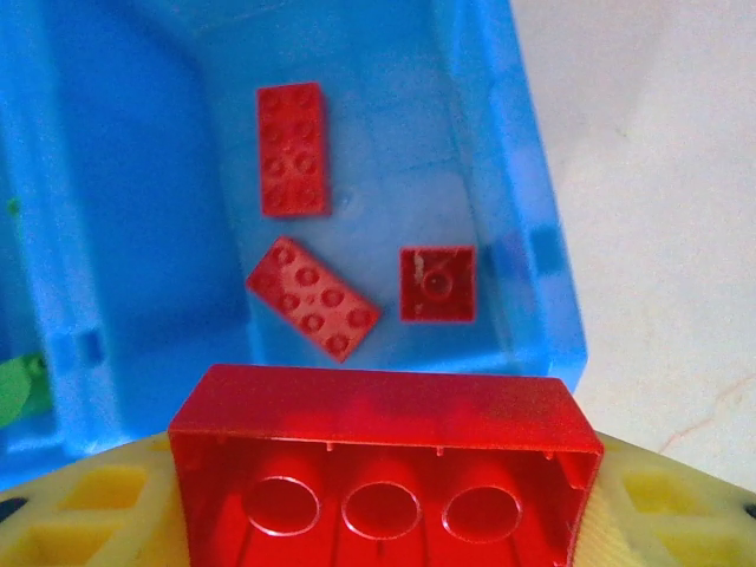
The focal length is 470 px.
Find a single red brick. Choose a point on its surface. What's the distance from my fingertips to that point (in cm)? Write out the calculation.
Where the fingertips would meet: at (382, 449), depth: about 9.4 cm
Single red brick: at (380, 455), depth: about 7.3 cm
Forward = object depth - fingertip depth = 7.3 - 9.4 = -2.1 cm
Right of the fingertips: about -0.1 cm
Down from the fingertips: about -0.7 cm
Straight-line distance = sqrt(forward^2 + right^2 + down^2) = sqrt((-2.1)^2 + (-0.1)^2 + (-0.7)^2) = 2.2 cm
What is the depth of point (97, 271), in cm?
14.9
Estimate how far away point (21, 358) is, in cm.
23.9
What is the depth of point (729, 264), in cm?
22.0
